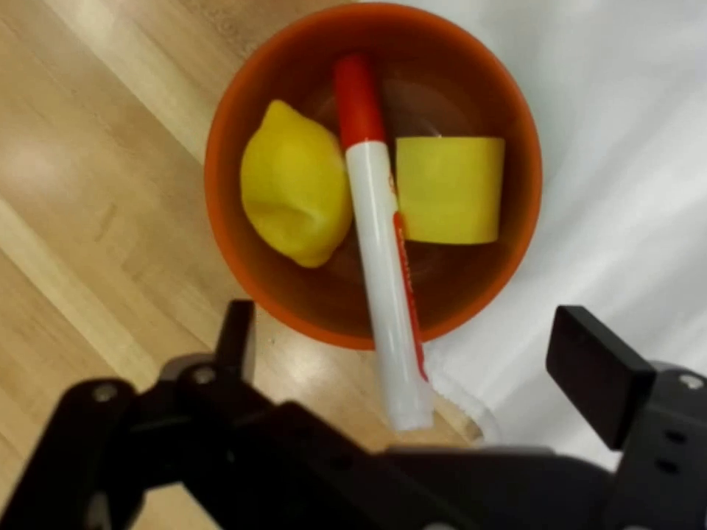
the depth at the red cap at pixel 361,103? A rough figure will do. About 199mm
Say the depth of the round bowl at pixel 461,291. A rough figure will do. About 211mm
Depth reading at the lemon at pixel 294,185? A rough figure will do. About 198mm
Any idea how wide the yellow cylinder at pixel 451,190 is? A rough figure will do. About 36mm
Need depth of the yellow cylinder at pixel 451,190 from the camera. A rough figure will do. About 185mm
